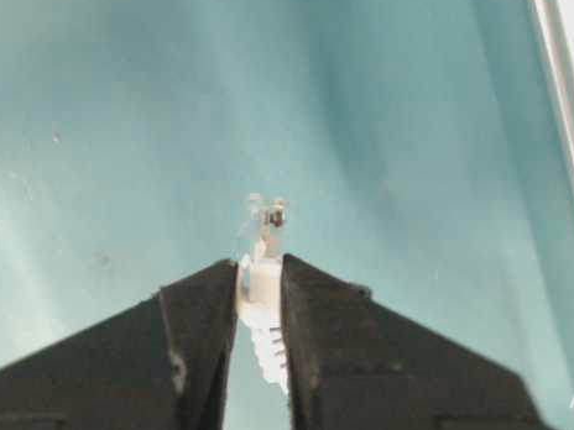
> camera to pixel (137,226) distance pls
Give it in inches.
About 8.3 in.
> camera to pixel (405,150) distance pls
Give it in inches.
About 7.8 in.
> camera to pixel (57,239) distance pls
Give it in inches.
About 8.4 in.
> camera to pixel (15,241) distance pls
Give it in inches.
About 8.4 in.
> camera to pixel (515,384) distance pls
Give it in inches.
About 3.4 in.
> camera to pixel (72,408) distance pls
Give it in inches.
About 3.1 in.
